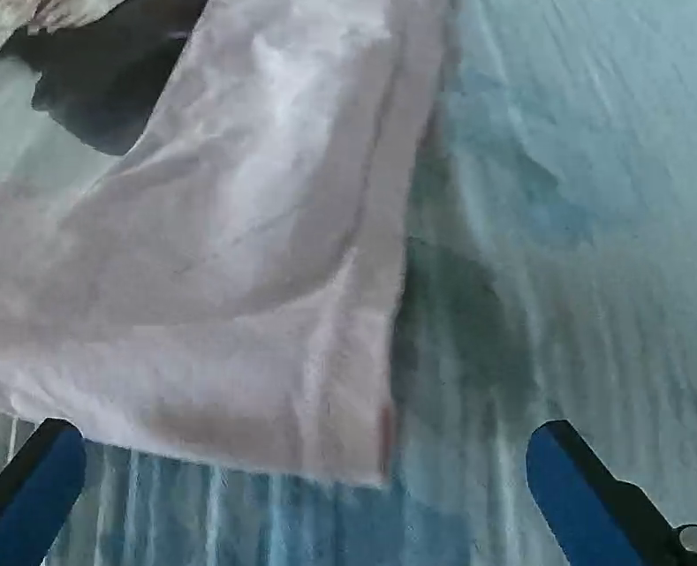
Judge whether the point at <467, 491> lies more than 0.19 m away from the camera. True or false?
false

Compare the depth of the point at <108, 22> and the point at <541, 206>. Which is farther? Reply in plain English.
The more distant is the point at <108, 22>.

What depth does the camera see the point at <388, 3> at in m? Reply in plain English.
I'd say 0.219 m.

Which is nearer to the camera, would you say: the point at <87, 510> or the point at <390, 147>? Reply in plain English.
Closer: the point at <87, 510>

